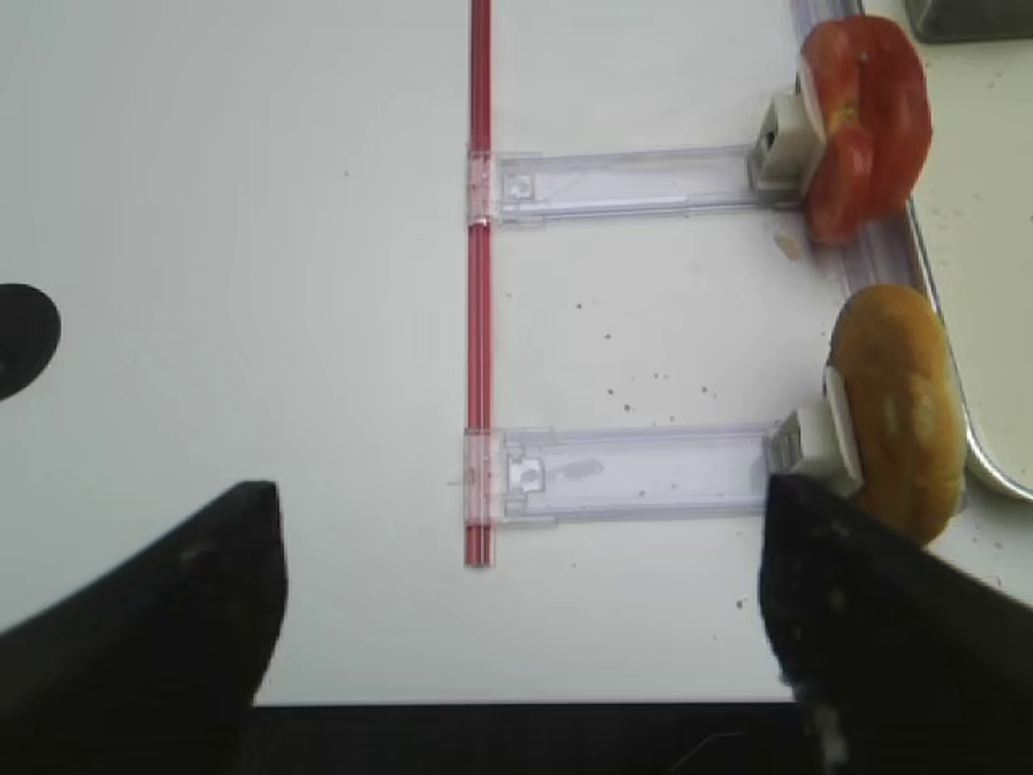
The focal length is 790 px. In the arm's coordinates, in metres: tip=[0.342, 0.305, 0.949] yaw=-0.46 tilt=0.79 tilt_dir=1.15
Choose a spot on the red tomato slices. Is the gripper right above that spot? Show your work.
Red tomato slices: at (865, 120)
Spot straight below the gripper: (539, 633)
Error right in the picture ≈ 0.132 m
Error up in the picture ≈ 0.184 m
Picture right, in the arm's axes = (cos(yaw), sin(yaw)) = (cos(-0.46), sin(-0.46)) = (0.896, -0.444)
Picture up, in the arm's axes = (-sin(yaw), cos(yaw)) = (0.444, 0.896)
Move = error right × picture right + error up × picture up = 0.132 × (0.896, -0.444) + 0.184 × (0.444, 0.896) = (0.200, 0.106) m
New position = tip + move = (0.342, 0.305) + (0.200, 0.106) = (0.542, 0.411) m
Distance to move = √(0.200² + 0.106²) = 0.226 m
Lined up (within 0.02 m)? 0.226 ≥ 0.02, so no
